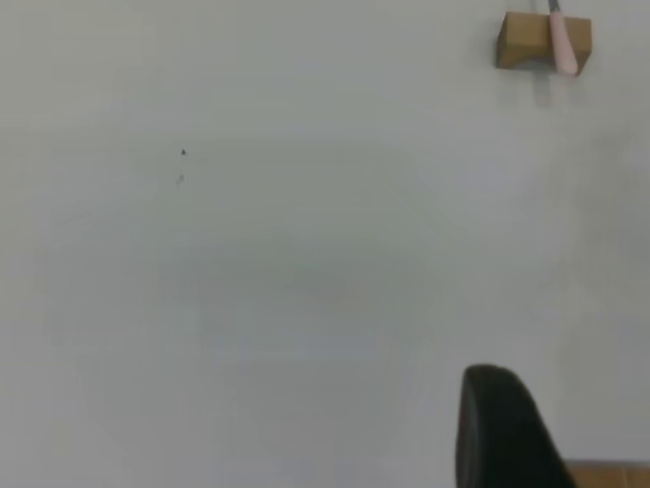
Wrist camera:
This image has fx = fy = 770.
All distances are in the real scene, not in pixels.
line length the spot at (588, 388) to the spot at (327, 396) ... 155 mm
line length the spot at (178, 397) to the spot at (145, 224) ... 120 mm
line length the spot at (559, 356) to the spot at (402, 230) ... 125 mm
